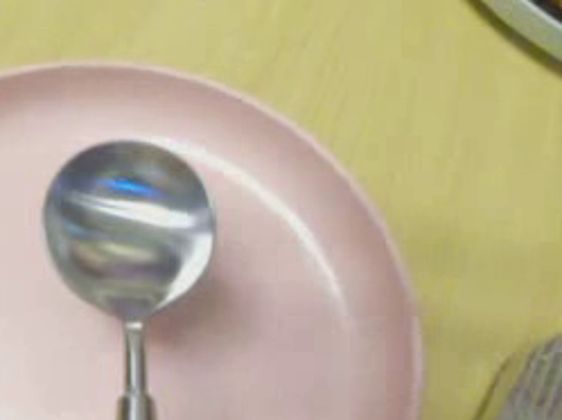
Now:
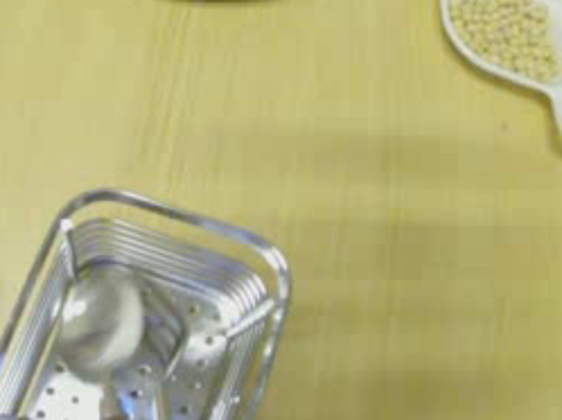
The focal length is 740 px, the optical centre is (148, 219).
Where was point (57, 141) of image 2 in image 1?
[477, 203]
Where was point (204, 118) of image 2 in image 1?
out of view
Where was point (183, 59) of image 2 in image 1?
out of view
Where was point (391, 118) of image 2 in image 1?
out of view
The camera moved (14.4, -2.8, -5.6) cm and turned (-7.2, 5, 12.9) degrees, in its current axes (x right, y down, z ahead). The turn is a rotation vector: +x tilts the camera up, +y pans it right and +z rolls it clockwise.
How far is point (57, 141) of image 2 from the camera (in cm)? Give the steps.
In image 1: (477, 203)
Lens distortion: too large to triangulate
Depth ≈ 34.4 cm
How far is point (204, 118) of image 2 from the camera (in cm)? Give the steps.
In image 1: out of view, so can't triangulate
Depth ≈ 35.3 cm
